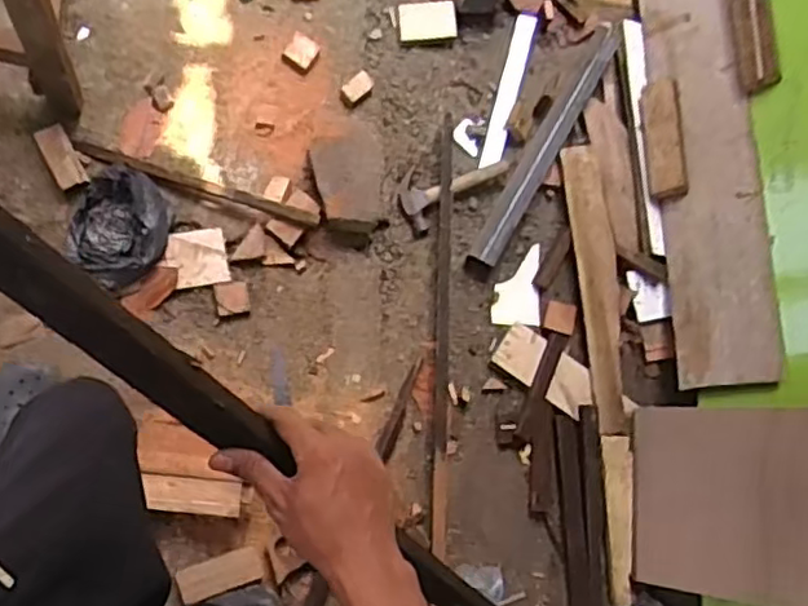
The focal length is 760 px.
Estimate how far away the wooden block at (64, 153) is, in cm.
136.8
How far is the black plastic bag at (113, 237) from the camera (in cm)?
134.2
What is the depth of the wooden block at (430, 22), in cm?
149.4
